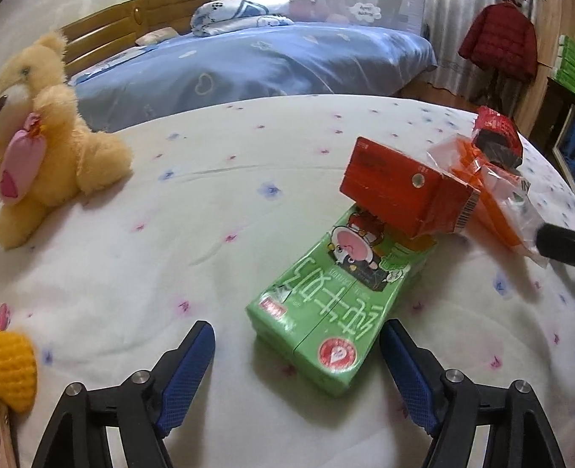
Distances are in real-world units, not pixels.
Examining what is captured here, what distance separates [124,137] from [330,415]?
0.372 meters

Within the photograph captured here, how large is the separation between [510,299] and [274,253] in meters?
0.162

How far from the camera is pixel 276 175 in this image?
21.2 centimetres

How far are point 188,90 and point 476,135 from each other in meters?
0.392

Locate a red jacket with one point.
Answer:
[501, 45]

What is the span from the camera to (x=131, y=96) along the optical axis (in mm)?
397

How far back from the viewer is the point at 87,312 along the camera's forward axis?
131 mm

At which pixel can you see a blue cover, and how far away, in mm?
[251,62], 387 mm

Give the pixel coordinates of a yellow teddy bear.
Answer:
[35, 134]

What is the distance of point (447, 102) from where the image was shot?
1.782 m

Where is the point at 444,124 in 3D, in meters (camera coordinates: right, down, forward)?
(0.202, -0.146, 0.282)

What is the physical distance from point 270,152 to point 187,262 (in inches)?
5.09

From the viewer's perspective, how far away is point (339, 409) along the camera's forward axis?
99 mm

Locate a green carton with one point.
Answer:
[331,304]

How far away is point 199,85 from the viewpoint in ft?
1.151

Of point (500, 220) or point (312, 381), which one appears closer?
point (312, 381)

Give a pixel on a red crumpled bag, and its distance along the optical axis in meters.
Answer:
(499, 134), 0.186 meters

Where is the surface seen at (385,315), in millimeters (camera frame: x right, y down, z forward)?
(39, 32, 98)

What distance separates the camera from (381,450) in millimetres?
82

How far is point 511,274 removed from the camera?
0.450ft

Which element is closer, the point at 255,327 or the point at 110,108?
the point at 255,327

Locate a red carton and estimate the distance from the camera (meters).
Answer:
(408,193), 0.104 meters

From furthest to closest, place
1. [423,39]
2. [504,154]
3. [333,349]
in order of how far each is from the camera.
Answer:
[423,39] > [504,154] > [333,349]
